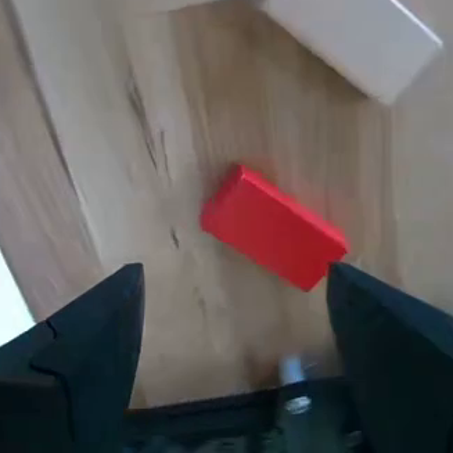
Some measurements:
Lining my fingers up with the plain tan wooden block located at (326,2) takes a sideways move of 3 cm right.
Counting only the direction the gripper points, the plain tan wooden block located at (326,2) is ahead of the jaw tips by 8 cm.
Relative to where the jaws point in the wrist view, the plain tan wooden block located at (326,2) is 7 cm up.
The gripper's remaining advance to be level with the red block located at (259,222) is 8 cm.
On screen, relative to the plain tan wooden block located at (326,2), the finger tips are lower.
